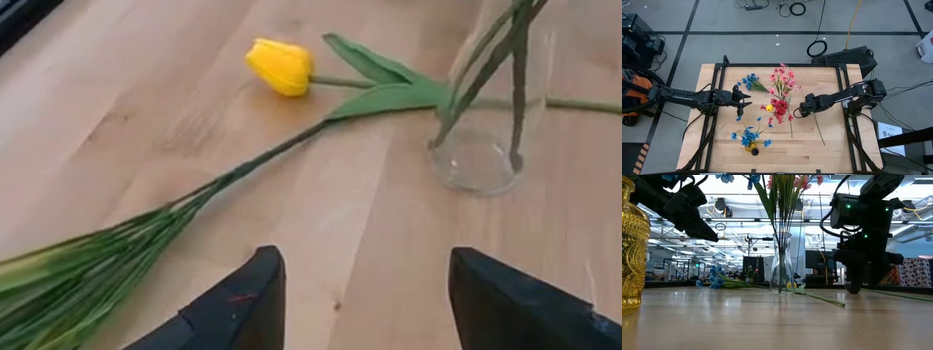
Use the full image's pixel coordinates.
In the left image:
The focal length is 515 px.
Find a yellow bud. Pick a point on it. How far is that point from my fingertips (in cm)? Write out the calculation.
Where the fingertips would meet: at (368, 280), depth: about 11.0 cm
Yellow bud: at (279, 67), depth: about 33.2 cm
Ahead = object depth - fingertip depth = 33.2 - 11.0 = 22.2 cm
Right of the fingertips: about -3.7 cm
Down from the fingertips: about -9.9 cm
Total distance = sqrt(ahead^2 + right^2 + down^2) = sqrt(22.2^2 + (-3.7)^2 + (-9.9)^2) = 24.6 cm
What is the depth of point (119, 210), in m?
0.292
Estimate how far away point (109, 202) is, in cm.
29.6
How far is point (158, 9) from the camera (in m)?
0.421
